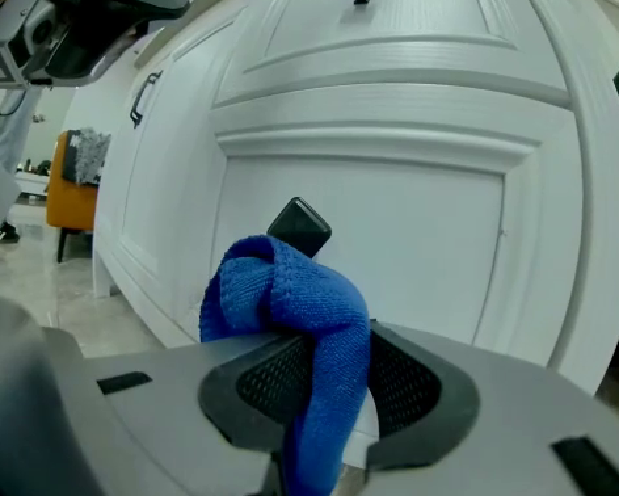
- Say the depth of the cloth located at (289, 299).
1. 7.8 centimeters
2. 5.4 centimeters
3. 11.1 centimeters
- 1
- What depth does the camera see the panel located at (370, 236) at?
1. 10.4 centimeters
2. 6.9 centimeters
3. 4.6 centimeters
- 1
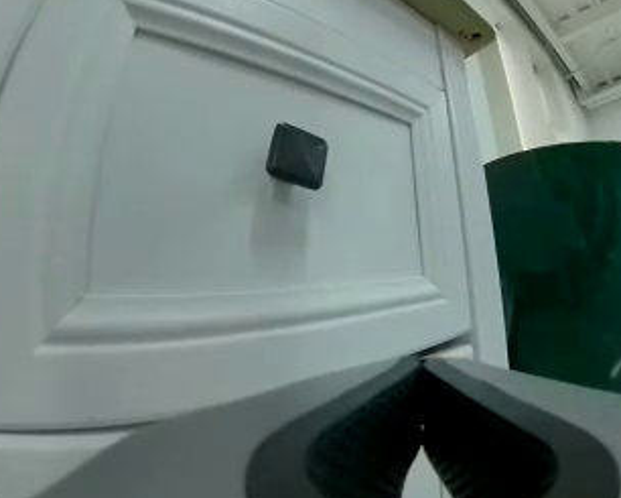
- Say the depth of the drawer panel located at (224, 204).
1. 30.5 centimeters
2. 7.7 centimeters
3. 15.4 centimeters
- 3
- What depth does the camera see the spot at pixel (585, 192) at?
1. 23.1 centimeters
2. 37.0 centimeters
- 2
